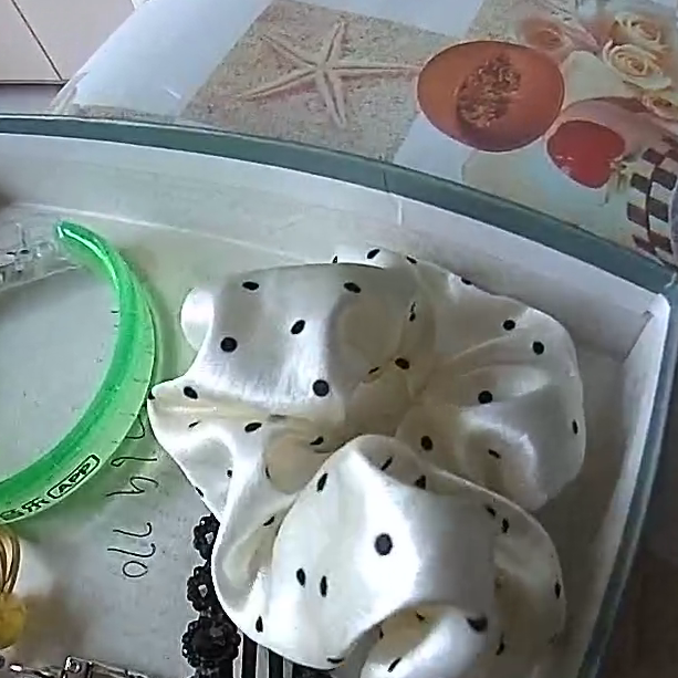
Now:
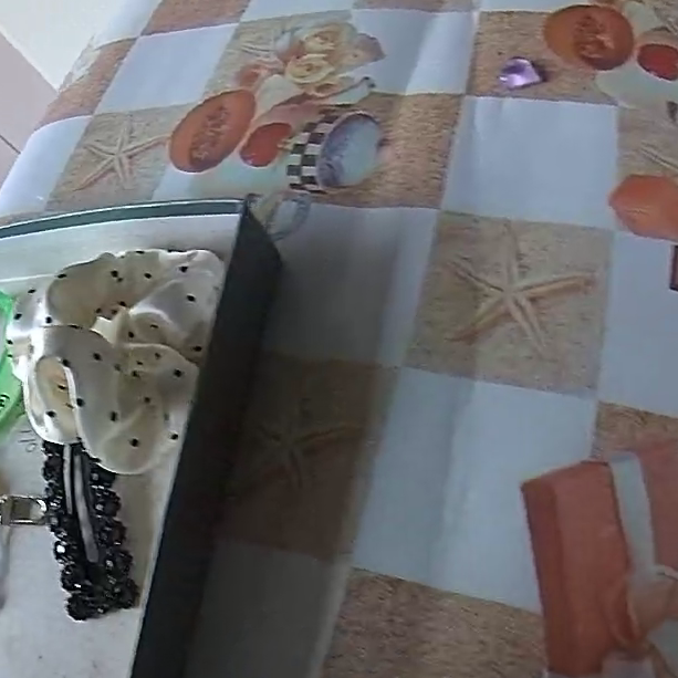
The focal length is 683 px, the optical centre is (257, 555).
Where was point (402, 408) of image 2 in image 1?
out of view
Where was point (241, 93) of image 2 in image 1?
[536, 55]
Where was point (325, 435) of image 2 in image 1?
out of view
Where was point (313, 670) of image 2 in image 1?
out of view
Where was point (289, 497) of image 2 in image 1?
out of view
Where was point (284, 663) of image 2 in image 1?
out of view
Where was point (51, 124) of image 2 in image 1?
out of view
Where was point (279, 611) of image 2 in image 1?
out of view
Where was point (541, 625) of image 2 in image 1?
out of view
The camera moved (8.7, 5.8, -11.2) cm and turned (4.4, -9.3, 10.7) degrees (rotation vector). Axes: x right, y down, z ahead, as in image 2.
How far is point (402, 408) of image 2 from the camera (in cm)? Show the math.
Match in image 1: out of view, so can't triangulate
Estimated depth: about 20.7 cm
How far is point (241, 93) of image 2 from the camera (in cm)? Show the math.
Match in image 1: (536, 55)
Lens distortion: too large to triangulate
Estimated depth: about 26.1 cm
